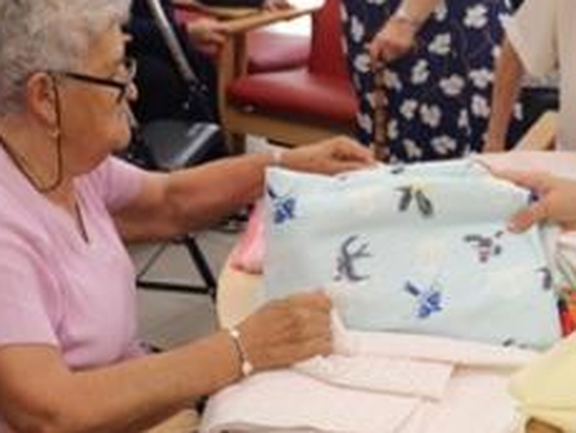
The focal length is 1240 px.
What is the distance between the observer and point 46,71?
4.94 feet

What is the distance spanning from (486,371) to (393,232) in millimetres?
224

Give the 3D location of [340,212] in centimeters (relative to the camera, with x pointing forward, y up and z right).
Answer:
(151, 0, 6)

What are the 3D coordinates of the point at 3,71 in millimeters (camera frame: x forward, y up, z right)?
(1512, 172, -334)

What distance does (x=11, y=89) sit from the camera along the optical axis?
1.52 m

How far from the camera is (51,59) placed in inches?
59.0

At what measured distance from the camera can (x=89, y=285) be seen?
1.57m

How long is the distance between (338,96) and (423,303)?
7.43 feet

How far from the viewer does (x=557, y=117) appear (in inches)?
92.8

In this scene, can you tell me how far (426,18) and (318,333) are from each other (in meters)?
1.70

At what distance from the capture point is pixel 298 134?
377cm

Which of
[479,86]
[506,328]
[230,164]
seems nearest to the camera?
[506,328]

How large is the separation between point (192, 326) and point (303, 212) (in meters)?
1.76

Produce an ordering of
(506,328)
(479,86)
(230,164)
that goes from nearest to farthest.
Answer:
(506,328)
(230,164)
(479,86)

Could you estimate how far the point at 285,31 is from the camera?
4.72 metres

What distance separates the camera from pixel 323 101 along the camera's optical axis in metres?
3.65

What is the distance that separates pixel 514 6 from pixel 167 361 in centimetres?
247

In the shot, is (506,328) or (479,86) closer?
(506,328)

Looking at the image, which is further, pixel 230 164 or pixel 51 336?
pixel 230 164

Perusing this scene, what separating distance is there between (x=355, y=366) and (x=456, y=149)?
1.73 m

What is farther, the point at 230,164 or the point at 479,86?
the point at 479,86

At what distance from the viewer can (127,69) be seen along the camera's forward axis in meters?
1.57

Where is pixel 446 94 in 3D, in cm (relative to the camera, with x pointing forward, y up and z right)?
(303, 30, 39)
